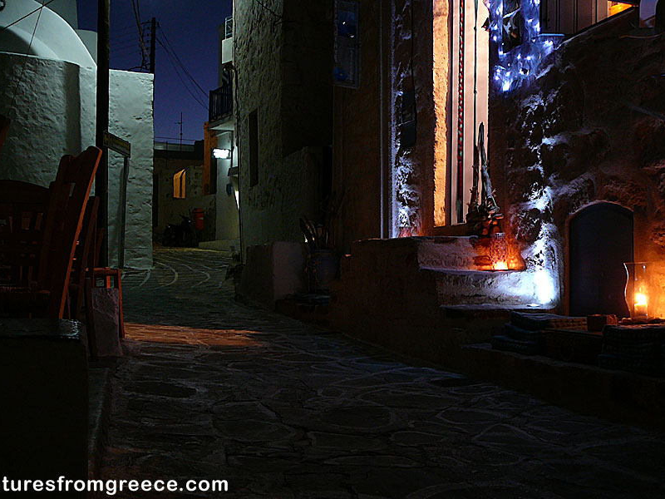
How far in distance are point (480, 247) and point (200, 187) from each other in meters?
24.1

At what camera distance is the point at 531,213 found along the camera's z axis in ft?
16.6

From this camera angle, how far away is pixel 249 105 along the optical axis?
45.7 feet

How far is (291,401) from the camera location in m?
3.52

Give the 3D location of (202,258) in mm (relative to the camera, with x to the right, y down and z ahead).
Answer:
(-3630, 244, 17712)

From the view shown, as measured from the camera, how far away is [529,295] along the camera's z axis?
5.02 metres

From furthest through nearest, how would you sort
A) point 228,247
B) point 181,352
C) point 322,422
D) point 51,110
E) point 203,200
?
1. point 203,200
2. point 228,247
3. point 51,110
4. point 181,352
5. point 322,422

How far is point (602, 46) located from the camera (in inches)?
170

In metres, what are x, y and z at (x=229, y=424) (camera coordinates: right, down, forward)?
(-0.48, 0.82, 2.98)

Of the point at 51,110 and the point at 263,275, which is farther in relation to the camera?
the point at 51,110

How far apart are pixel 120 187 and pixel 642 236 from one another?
481 inches

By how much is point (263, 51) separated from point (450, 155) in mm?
7184

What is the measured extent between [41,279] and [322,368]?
87.5 inches

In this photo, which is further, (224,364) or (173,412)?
(224,364)

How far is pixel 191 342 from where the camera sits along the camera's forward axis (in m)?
5.65

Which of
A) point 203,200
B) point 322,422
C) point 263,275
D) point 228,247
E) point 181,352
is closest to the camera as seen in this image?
point 322,422

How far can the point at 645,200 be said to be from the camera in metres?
4.00

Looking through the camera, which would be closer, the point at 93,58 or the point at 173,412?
the point at 173,412

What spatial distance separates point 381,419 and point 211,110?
21.8 m

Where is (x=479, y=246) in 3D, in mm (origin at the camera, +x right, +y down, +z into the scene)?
(1240, -24, 5431)

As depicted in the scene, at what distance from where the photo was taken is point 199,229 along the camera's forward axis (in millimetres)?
24381

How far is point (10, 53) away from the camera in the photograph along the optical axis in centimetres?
1304

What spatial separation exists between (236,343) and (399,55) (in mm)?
3685
